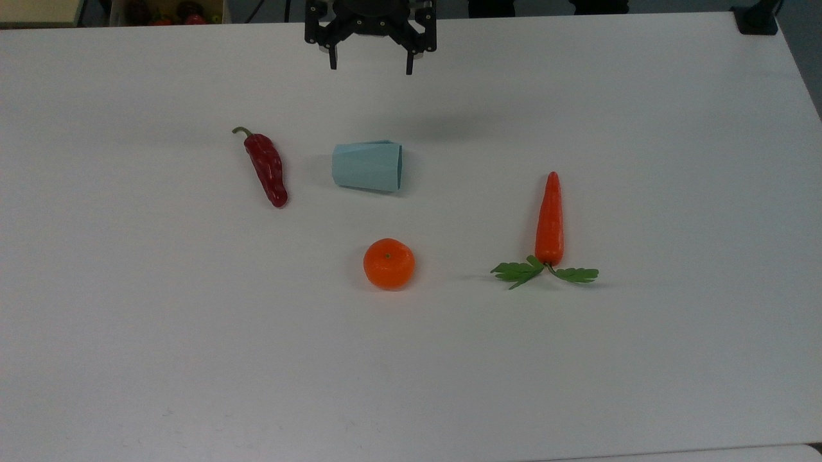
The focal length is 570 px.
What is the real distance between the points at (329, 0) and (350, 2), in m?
0.049
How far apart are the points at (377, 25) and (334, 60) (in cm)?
9.2
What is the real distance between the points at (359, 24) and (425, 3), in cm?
7.6
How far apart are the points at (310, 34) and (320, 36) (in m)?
0.014
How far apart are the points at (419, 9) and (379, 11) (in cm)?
5.6
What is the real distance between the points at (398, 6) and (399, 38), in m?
0.048
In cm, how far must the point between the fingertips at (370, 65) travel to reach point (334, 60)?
4.6
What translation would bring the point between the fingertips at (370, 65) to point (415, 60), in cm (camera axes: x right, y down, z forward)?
5.5, 0.0, -2.1
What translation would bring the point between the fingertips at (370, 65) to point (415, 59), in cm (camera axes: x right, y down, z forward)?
5.5, -0.1, -2.4
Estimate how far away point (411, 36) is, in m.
0.678
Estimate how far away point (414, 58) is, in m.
0.690
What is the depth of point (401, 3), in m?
0.602
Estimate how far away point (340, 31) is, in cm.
64.4
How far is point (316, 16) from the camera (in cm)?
63.2
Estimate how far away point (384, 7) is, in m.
0.589
